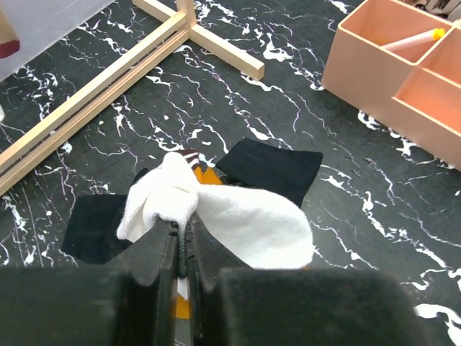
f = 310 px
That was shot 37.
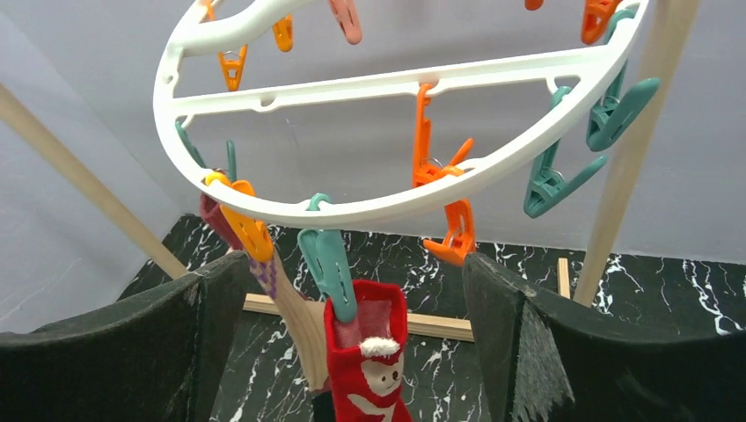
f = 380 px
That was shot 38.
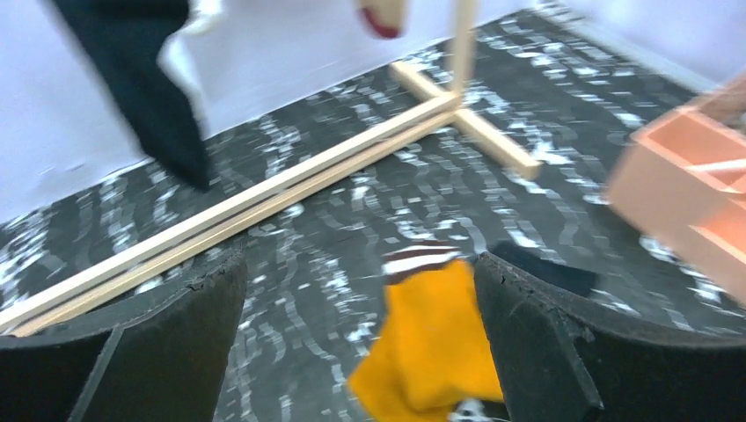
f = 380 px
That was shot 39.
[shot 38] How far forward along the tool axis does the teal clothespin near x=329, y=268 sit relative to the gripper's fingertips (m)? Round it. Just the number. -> 0.03
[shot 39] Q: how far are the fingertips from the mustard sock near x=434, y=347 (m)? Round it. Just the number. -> 0.17
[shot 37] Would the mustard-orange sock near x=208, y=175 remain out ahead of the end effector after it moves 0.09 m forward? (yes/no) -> yes
